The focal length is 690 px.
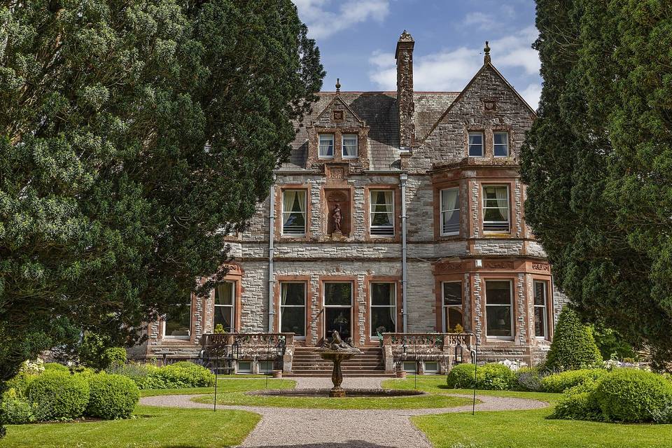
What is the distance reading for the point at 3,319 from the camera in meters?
7.68

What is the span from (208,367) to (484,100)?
15.3m

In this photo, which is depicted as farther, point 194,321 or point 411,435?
point 194,321

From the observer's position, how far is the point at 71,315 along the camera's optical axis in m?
8.27

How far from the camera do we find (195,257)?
983cm

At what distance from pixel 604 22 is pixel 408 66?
21.1 meters

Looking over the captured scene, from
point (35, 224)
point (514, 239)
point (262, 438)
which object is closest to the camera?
point (35, 224)

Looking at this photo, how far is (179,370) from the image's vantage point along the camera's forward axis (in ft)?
70.1

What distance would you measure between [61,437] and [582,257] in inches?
325

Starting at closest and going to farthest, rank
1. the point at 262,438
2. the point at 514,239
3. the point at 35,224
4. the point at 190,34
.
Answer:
1. the point at 35,224
2. the point at 190,34
3. the point at 262,438
4. the point at 514,239

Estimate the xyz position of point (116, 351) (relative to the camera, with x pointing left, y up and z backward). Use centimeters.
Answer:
(623, -363, -1966)

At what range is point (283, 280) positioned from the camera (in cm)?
2803

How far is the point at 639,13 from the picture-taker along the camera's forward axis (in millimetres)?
7977

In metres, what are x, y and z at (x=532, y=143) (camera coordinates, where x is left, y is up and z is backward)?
(-3.24, 1.32, -11.41)

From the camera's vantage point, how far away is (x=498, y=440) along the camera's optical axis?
10742 mm

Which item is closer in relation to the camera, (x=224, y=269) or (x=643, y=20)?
(x=643, y=20)

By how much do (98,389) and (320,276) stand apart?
15.1m

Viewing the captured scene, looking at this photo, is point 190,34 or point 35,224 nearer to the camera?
point 35,224

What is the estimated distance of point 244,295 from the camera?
1097 inches

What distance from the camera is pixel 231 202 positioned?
10.1 m

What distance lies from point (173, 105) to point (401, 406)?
30.2 ft

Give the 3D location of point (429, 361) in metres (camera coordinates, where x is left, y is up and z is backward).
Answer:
(-3.40, -5.00, -25.16)

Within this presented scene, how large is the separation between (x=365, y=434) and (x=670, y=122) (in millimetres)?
6757
